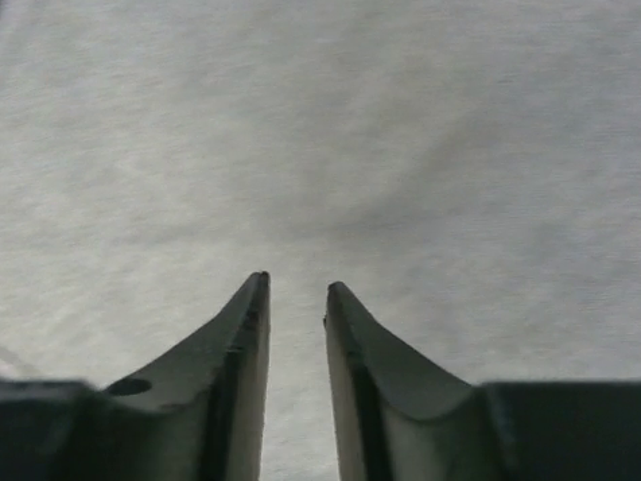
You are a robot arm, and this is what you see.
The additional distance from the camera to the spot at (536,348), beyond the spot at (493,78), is 3 centimeters.
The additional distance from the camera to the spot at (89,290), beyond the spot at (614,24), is 4 centimeters.
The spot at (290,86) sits 17 centimeters from the camera.
